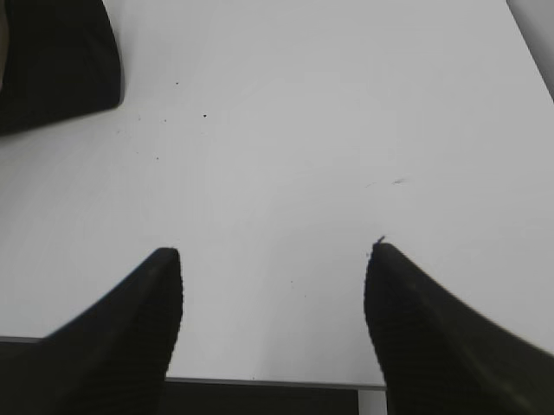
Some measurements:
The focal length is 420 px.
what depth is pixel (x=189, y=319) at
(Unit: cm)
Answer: 34.5 cm
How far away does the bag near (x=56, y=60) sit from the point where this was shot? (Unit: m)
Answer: 0.452 m
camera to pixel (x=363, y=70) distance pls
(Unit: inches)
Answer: 19.4 in
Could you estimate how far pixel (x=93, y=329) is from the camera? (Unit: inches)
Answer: 3.1 in
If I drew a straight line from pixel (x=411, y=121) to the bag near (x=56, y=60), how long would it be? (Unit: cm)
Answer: 37.9 cm
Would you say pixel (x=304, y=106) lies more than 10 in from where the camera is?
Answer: Yes
